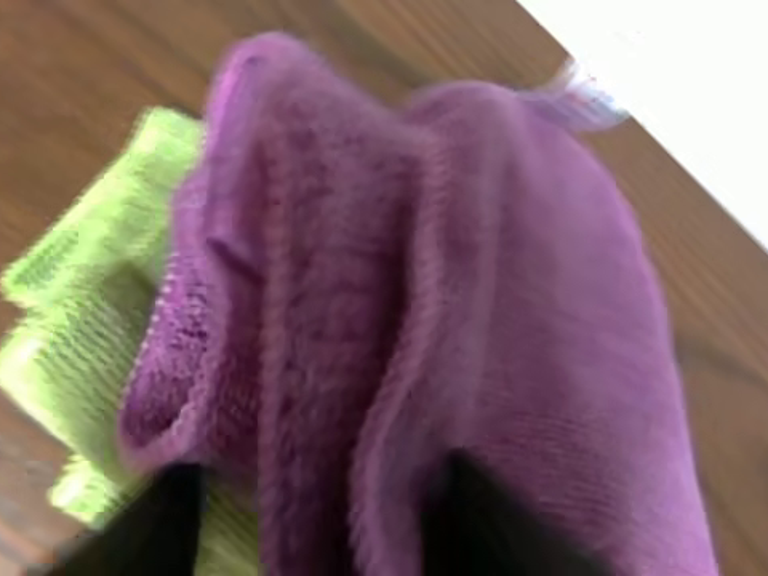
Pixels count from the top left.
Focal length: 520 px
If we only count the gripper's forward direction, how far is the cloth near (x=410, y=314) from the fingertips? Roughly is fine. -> 1 cm ahead.
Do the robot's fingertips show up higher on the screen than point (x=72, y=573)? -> Yes.
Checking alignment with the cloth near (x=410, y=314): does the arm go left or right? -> Easy: right.
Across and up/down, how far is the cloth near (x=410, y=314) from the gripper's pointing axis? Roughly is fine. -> You'd move 2 cm right and 3 cm up.
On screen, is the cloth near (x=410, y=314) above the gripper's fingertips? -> Yes.
